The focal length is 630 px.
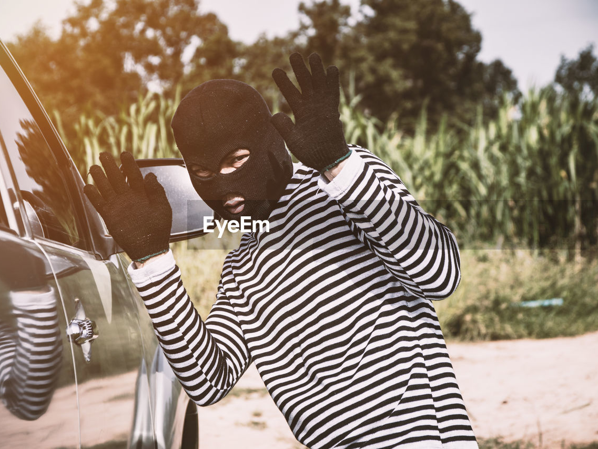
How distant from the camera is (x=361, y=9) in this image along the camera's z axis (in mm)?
40762

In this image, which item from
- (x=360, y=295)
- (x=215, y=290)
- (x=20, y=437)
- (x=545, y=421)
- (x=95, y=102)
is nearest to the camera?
(x=20, y=437)

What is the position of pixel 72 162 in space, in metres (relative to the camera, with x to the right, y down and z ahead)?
(-0.65, -0.18, 1.81)

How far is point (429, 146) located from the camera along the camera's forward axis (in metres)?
9.25

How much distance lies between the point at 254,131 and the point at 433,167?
285 inches

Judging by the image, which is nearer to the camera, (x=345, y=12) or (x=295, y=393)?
(x=295, y=393)

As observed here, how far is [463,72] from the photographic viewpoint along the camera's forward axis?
44.0 m

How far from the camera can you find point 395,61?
40016 mm

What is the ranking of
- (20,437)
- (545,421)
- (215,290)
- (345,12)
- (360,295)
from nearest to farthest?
(20,437)
(360,295)
(545,421)
(215,290)
(345,12)

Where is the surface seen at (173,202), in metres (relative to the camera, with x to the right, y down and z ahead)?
(-0.40, -0.07, 2.02)

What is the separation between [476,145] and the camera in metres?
9.35

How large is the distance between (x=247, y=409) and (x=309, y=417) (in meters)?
3.42

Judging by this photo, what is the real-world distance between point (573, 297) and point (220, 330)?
643cm

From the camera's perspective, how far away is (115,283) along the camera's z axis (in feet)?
5.74

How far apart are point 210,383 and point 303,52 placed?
38074 millimetres

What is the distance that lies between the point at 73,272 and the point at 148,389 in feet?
1.91

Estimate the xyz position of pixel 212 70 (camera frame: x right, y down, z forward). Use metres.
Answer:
(-4.11, -7.30, 29.92)

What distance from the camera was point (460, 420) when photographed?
57.4 inches

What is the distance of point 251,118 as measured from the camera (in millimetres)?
1728

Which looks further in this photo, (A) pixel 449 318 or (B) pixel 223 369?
(A) pixel 449 318

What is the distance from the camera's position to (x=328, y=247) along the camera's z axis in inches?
60.9

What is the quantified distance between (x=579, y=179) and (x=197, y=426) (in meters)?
7.43

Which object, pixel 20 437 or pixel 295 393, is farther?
pixel 295 393
